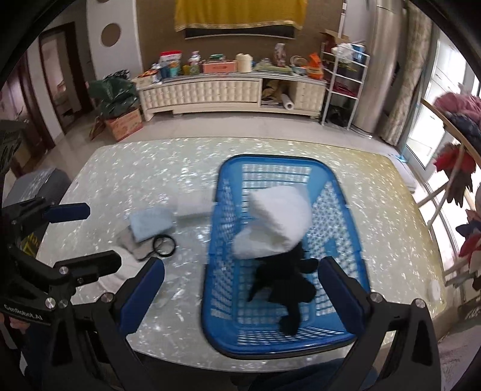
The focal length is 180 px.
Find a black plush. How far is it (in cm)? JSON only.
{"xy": [279, 273], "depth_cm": 22.8}
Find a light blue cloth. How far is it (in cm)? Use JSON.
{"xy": [151, 222], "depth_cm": 33.5}
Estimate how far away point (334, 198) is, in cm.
24.8
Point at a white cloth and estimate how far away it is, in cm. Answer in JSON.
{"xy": [281, 209], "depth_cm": 23.1}
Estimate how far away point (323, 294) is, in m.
0.24
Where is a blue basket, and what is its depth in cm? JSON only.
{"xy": [241, 329], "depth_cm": 22.9}
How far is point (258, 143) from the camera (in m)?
0.53
